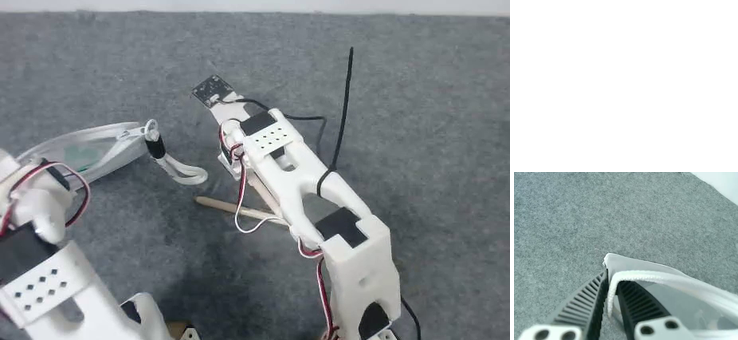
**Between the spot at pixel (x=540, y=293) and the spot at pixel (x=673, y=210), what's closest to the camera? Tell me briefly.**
It's the spot at pixel (x=540, y=293).

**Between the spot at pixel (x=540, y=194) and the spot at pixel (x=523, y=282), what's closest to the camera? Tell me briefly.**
It's the spot at pixel (x=523, y=282).

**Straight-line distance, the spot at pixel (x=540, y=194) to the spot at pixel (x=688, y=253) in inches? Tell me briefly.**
Straight line: 13 inches.

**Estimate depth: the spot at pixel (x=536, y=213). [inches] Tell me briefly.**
Maybe 12 inches.

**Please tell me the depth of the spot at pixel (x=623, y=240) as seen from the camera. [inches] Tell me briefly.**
Roughly 12 inches from the viewpoint.

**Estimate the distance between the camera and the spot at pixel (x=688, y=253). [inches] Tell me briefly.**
It's about 13 inches away.

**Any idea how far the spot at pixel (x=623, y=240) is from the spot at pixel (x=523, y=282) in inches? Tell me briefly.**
About 7 inches, straight-line.

